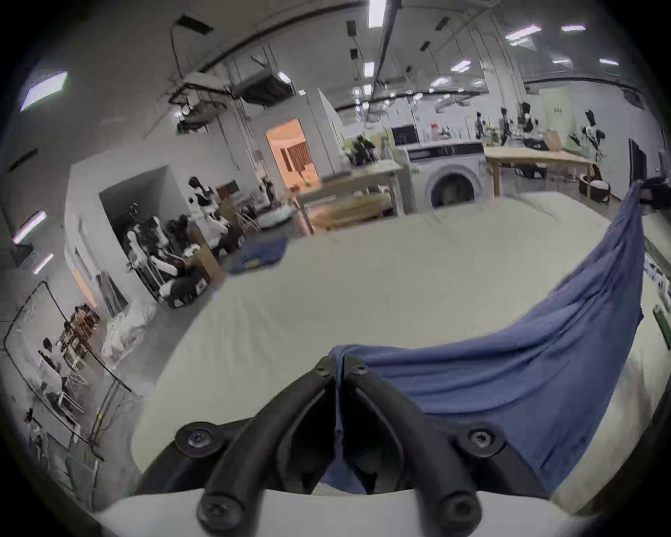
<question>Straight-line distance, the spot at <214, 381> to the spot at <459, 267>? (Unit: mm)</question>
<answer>Just about 716 millimetres.</answer>
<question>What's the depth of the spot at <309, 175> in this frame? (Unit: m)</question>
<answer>Somewhere near 5.811 metres.</answer>
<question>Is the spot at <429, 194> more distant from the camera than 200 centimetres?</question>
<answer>No.</answer>
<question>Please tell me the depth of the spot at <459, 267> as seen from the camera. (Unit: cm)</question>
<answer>About 48.3 centimetres.</answer>
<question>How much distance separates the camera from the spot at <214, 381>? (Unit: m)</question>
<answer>It's 0.390 metres away.</answer>
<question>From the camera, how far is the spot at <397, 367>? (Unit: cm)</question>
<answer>I'd estimate 28.1 centimetres.</answer>
